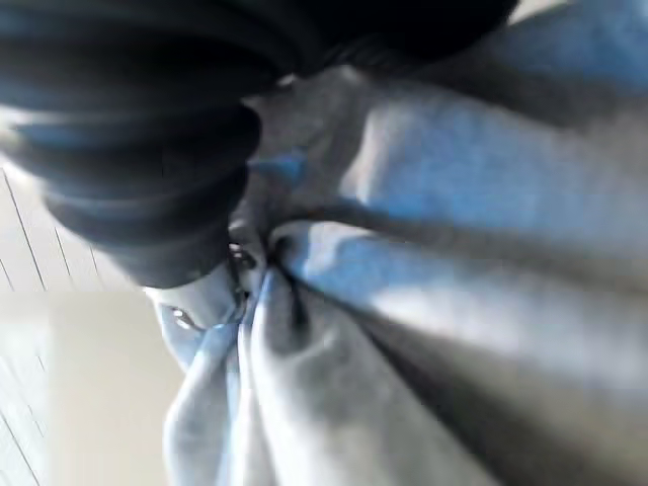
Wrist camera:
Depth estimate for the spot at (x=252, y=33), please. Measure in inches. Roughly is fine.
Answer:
4in
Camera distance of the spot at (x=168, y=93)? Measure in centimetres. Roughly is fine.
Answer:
10cm
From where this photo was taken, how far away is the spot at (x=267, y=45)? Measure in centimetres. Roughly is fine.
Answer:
11cm
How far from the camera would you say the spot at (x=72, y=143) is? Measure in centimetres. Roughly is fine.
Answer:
11cm
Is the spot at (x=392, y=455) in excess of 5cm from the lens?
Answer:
yes
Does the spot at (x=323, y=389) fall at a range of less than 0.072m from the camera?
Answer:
no
